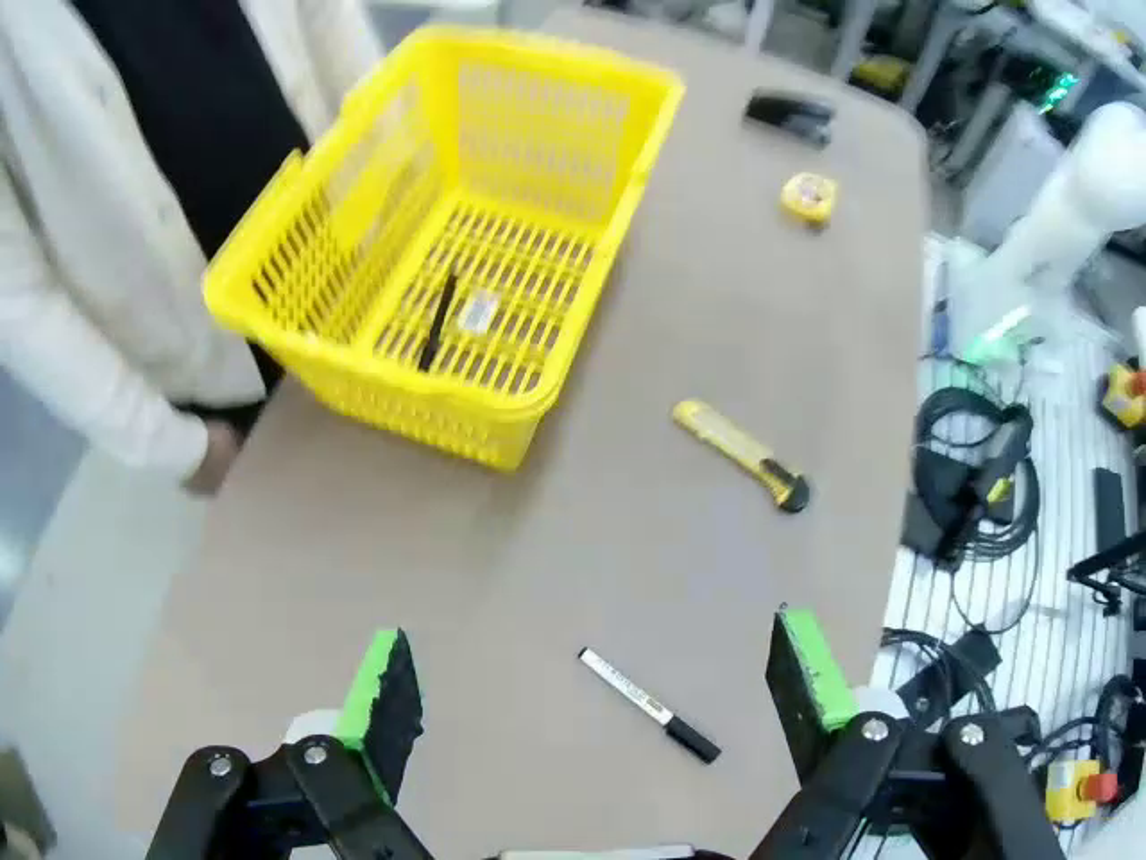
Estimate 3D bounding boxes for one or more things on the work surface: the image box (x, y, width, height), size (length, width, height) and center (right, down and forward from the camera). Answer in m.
1. yellow plastic basket: [204, 27, 480, 442]; [0.358, 0.264, 0.195]; [-0.086, -0.151, 0.529] m

